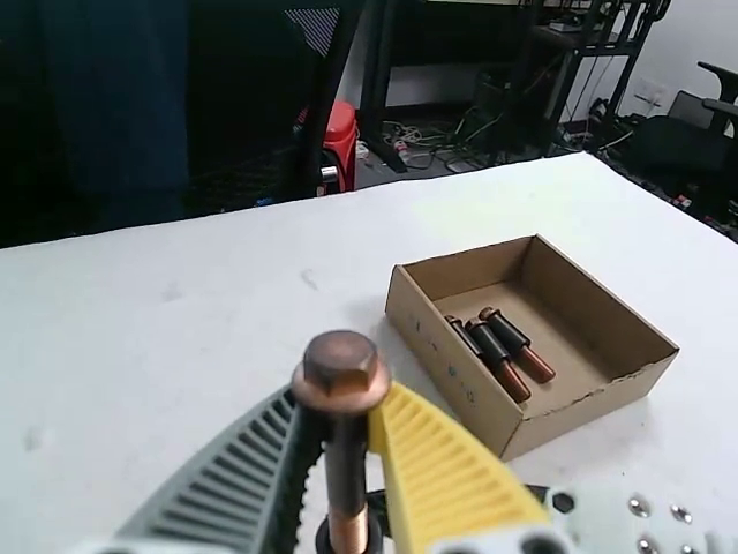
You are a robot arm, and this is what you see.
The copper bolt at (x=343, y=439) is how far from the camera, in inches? In this image, the depth of the copper bolt at (x=343, y=439) is roughly 4.6 inches.
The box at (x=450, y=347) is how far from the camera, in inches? In this image, the depth of the box at (x=450, y=347) is roughly 13.8 inches.
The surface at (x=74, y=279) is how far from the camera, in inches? In this image, the depth of the surface at (x=74, y=279) is roughly 16.9 inches.
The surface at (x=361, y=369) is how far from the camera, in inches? In this image, the depth of the surface at (x=361, y=369) is roughly 4.3 inches.
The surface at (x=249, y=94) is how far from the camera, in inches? In this image, the depth of the surface at (x=249, y=94) is roughly 26.2 inches.
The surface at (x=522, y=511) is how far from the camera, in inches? In this image, the depth of the surface at (x=522, y=511) is roughly 3.2 inches.
